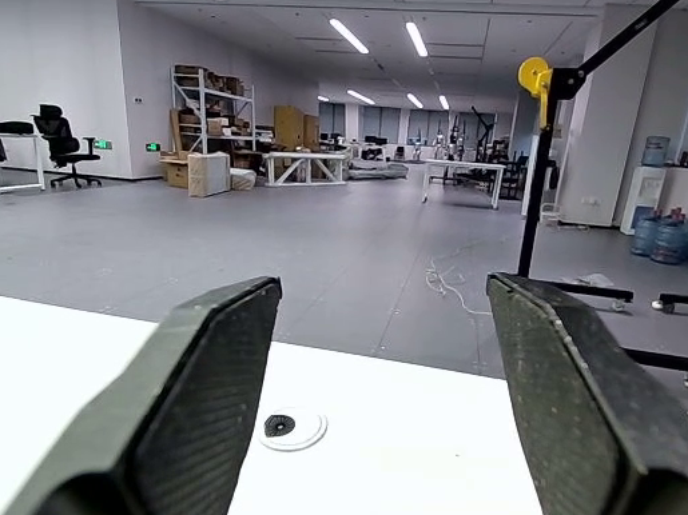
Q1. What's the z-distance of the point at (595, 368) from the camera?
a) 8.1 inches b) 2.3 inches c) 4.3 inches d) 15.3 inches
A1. b

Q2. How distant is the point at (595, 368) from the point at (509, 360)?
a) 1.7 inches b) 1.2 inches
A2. b

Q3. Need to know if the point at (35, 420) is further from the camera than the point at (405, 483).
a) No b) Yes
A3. b

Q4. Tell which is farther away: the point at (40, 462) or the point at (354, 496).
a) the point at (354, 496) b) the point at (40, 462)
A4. a

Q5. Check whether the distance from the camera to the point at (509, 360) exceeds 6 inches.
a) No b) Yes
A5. a

